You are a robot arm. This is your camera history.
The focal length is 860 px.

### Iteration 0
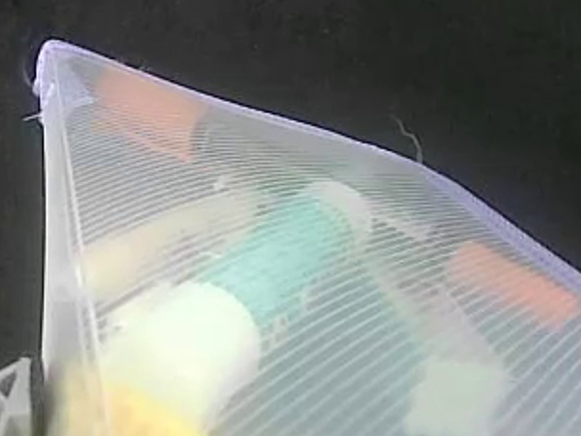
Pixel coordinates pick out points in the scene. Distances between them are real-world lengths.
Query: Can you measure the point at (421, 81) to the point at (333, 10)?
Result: ~4.0 centimetres
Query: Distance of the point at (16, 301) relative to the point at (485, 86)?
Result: ~18.1 centimetres

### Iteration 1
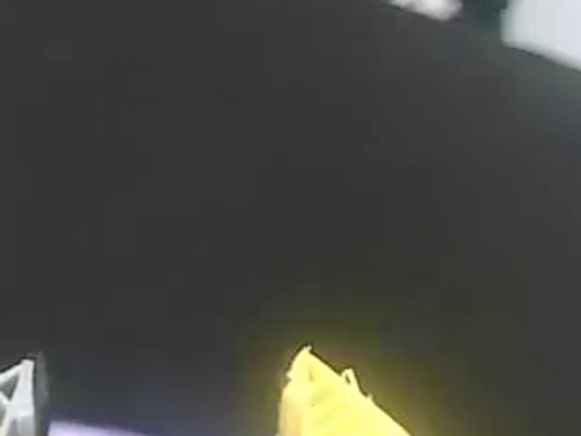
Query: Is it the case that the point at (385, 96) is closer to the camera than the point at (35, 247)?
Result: no
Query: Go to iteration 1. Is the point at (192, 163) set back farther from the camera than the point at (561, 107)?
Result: no
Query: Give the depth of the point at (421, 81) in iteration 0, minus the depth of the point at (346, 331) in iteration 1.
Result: -9.3 centimetres
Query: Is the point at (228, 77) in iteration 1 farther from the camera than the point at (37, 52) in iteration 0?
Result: yes
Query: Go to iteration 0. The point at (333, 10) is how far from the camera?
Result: ~31.0 centimetres
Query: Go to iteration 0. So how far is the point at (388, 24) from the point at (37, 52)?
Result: ~12.3 centimetres
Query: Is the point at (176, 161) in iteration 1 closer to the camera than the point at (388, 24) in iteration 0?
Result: no
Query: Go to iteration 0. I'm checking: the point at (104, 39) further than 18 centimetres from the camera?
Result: yes
